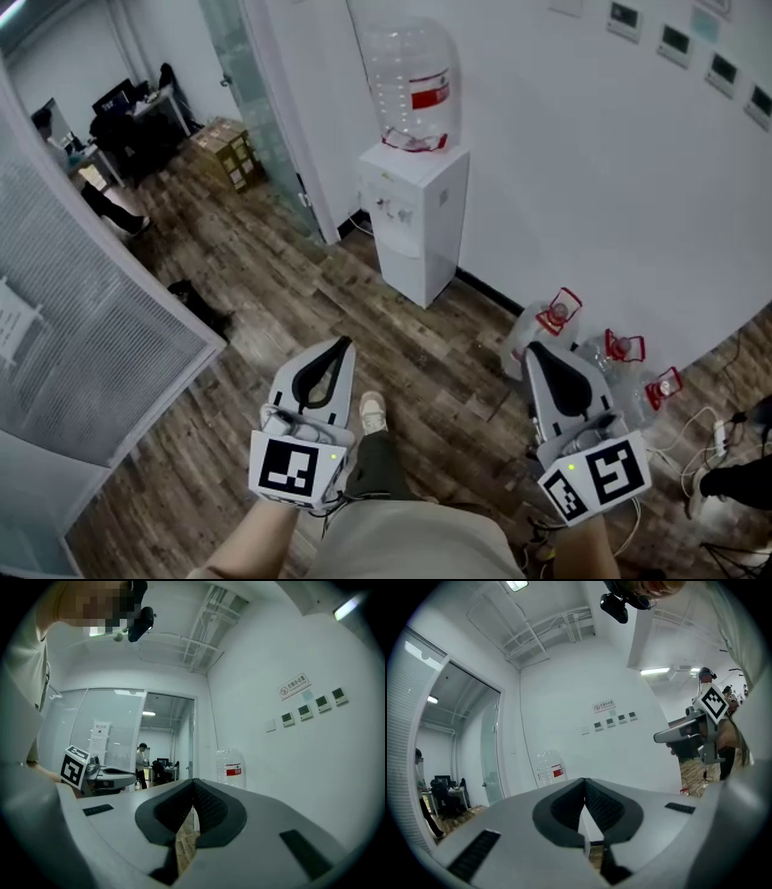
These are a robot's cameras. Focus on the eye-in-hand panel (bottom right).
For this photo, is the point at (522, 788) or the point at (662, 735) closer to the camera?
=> point at (662, 735)
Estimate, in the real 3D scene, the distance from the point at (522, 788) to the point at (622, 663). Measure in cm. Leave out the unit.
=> 223.6
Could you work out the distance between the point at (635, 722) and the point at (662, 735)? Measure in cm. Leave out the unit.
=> 85.6
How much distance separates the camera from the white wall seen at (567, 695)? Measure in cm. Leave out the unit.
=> 111.4
